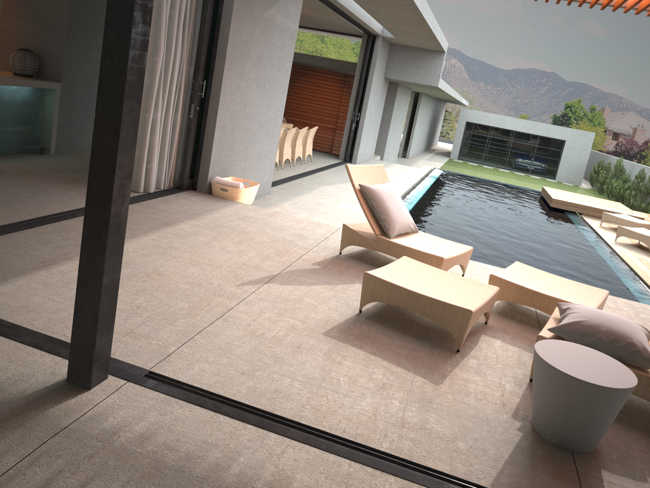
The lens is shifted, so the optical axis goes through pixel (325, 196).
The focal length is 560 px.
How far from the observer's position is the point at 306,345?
325 centimetres

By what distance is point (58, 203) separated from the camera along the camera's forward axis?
16.5ft

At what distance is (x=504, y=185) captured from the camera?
16324mm

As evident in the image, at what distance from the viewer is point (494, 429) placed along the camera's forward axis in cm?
274

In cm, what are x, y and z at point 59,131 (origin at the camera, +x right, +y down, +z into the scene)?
(-337, -83, 714)

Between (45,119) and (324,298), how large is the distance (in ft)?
16.0

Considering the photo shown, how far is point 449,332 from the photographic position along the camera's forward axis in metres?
3.85

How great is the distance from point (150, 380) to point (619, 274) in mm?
7239

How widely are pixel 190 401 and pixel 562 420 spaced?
1.73m

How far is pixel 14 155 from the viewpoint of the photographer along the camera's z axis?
21.7 feet

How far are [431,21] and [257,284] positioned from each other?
836cm

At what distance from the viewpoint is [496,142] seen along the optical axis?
30.0 meters

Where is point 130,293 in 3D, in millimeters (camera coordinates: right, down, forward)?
(-1213, 604, 3497)

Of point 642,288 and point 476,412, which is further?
point 642,288

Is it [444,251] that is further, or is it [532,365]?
[444,251]

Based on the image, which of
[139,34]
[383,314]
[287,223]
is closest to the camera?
[139,34]

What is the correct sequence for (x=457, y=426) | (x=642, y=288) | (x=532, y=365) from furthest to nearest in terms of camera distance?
1. (x=642, y=288)
2. (x=532, y=365)
3. (x=457, y=426)

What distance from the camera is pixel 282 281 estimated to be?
422 centimetres

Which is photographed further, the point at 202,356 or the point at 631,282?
the point at 631,282

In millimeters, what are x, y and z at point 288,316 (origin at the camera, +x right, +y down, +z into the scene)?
(-235, 767, 3611)

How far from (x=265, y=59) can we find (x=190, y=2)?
4.85ft

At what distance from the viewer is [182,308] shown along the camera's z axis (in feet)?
11.3

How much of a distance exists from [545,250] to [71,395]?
7.58 metres
